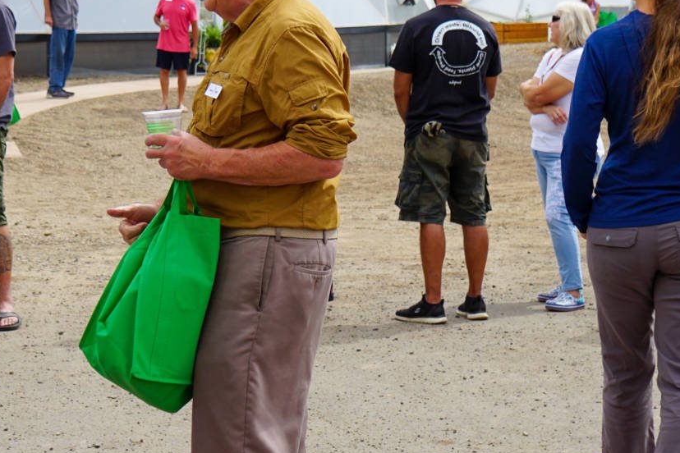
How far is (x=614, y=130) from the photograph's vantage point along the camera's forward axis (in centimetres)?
432

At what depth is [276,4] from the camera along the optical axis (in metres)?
3.37

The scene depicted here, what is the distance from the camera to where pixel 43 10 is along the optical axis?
20.2 m

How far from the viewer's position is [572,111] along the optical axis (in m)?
4.28

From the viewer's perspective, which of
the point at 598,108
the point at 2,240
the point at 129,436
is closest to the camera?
the point at 598,108

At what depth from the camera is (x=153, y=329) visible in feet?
10.9

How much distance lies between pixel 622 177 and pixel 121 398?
8.97 feet

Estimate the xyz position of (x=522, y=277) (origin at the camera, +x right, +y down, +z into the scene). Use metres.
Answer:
(1.18, 0.33, 9.09)

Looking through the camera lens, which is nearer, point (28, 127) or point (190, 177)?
point (190, 177)

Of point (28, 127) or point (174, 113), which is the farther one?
point (28, 127)

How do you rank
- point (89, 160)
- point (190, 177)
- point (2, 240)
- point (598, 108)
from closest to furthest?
point (190, 177)
point (598, 108)
point (2, 240)
point (89, 160)

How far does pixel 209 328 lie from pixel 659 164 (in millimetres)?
1578

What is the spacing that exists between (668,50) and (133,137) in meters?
11.8

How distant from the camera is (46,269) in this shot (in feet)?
30.3

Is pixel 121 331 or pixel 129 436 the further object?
pixel 129 436

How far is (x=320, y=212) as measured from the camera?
3.40 metres

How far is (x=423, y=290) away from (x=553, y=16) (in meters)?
1.86

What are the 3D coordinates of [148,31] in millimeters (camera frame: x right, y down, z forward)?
(-2981, -3030, 21249)

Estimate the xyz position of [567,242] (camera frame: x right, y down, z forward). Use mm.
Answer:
(1270, 88, 7847)

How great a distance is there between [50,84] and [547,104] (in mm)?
11598

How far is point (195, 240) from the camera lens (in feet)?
10.9

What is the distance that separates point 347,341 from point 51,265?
298 centimetres

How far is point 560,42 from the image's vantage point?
7.57 m
